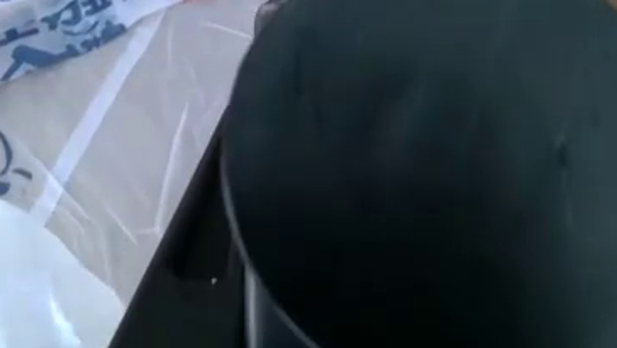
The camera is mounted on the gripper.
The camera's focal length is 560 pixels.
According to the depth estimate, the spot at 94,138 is 0.249 metres from the camera.
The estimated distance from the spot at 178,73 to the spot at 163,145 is 0.034 metres.
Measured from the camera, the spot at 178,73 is 0.255 metres away.
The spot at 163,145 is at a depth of 0.251 metres.
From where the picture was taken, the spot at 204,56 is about 0.256 metres away.
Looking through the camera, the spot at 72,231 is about 0.244 metres away.
